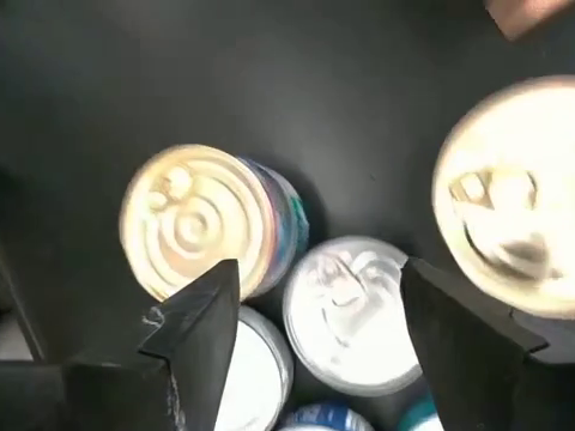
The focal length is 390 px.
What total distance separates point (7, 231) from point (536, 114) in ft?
1.295

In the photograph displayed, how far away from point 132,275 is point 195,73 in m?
0.159

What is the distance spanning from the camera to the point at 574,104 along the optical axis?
13.8cm

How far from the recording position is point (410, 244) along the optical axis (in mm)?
236

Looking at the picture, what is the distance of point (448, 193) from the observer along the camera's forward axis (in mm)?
153

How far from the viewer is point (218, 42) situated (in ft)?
0.900

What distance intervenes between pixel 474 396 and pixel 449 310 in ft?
0.052

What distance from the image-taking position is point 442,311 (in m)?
0.080

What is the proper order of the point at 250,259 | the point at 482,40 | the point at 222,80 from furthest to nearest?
1. the point at 222,80
2. the point at 482,40
3. the point at 250,259

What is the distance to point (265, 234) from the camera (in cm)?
18.6

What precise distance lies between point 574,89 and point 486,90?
8.9cm

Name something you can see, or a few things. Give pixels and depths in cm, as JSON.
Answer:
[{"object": "gold-lidded can", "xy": [198, 228], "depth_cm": 20.1}, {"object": "silver-lidded can", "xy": [347, 313], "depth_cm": 21.7}]

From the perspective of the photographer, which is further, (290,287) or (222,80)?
(222,80)

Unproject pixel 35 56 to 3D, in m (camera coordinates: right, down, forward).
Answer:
(-0.214, -0.135, 0.328)

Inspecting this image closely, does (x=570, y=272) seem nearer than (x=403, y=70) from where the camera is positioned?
Yes

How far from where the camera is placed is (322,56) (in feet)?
0.824

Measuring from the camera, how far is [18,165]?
33.5 centimetres

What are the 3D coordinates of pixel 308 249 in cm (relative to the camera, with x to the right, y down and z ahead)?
(1.4, 2.2, 25.5)
